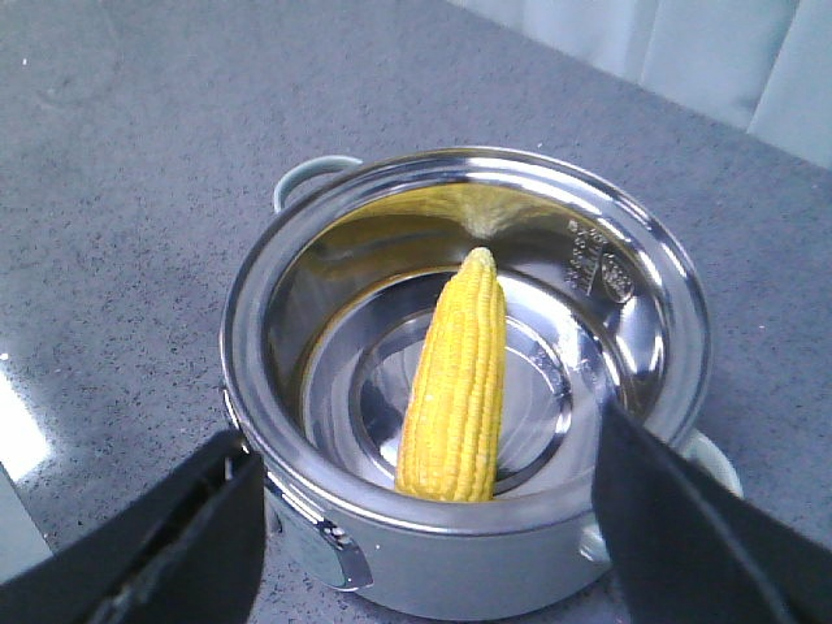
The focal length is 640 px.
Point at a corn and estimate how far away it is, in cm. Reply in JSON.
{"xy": [446, 462], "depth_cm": 30.9}
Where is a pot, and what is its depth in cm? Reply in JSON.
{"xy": [336, 289], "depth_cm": 40.3}
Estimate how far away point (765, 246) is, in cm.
51.8
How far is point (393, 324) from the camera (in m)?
0.430
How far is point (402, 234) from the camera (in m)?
0.409
